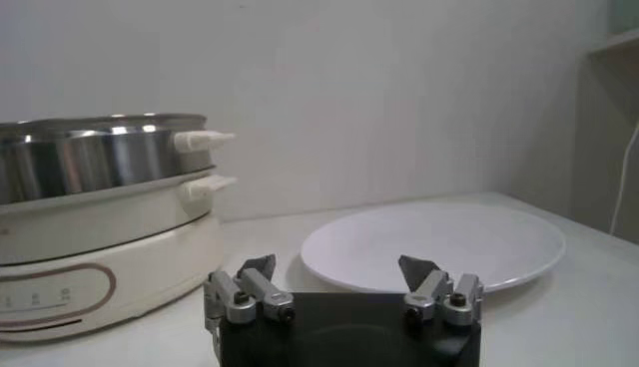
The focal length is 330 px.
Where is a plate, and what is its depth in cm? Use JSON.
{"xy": [439, 244], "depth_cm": 42.7}
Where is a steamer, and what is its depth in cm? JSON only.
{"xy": [100, 160], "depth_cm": 32.6}
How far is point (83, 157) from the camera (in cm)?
31.9
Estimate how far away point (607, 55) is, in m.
0.615
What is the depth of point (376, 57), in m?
0.634
